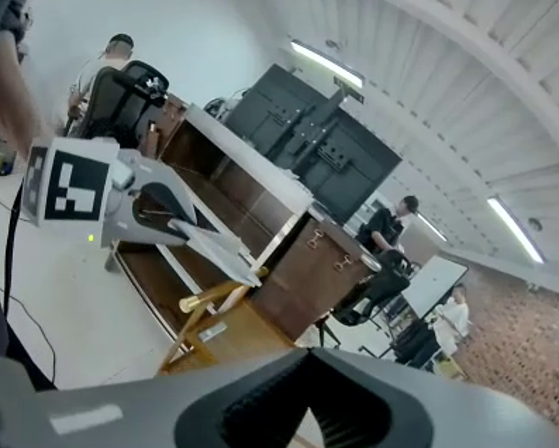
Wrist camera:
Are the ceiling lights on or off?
Switched on

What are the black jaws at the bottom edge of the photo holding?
They don't appear to be holding anything.

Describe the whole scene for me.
This is a tilted view of a workspace with desks, office chairs and dark monitors seen from behind, with a few people in the room. On the left is a device with a black-and-white square marker, next to brown wooden furniture. A brick wall and a white ribbed ceiling are visible on the right.

Need depth of the spot at <203, 328> from the camera. In feet, please. Digits only.
1.7

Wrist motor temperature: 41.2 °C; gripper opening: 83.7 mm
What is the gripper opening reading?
The gripper opening reads 83.7 mm.

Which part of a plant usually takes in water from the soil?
The roots usually take in water from the soil.

